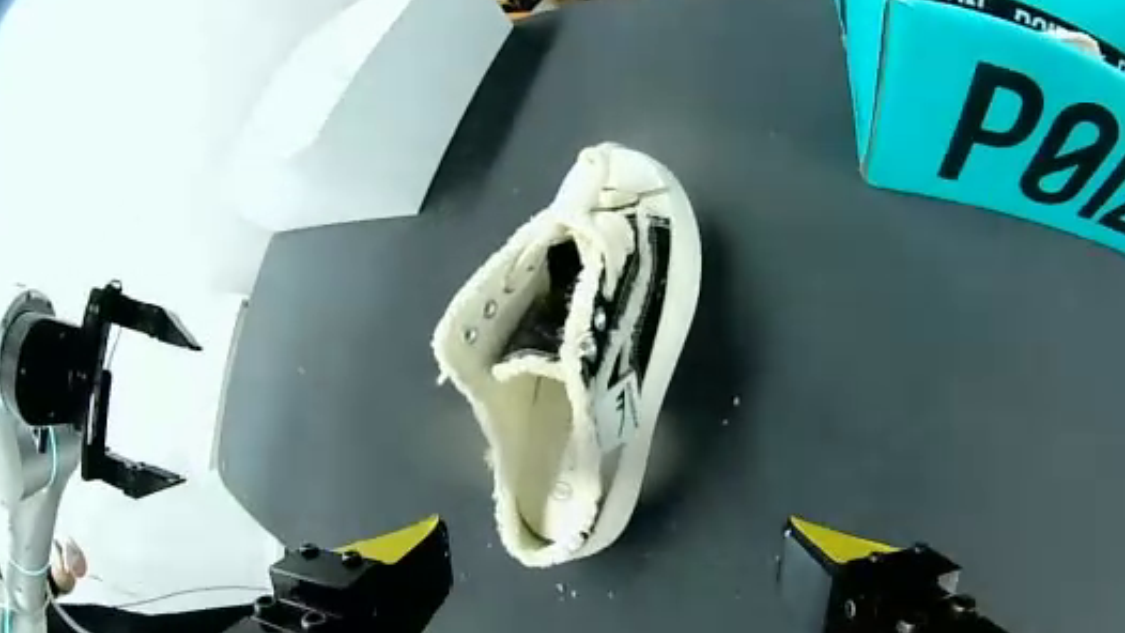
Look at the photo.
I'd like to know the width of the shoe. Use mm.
~131 millimeters
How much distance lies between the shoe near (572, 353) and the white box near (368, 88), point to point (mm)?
~332 millimeters
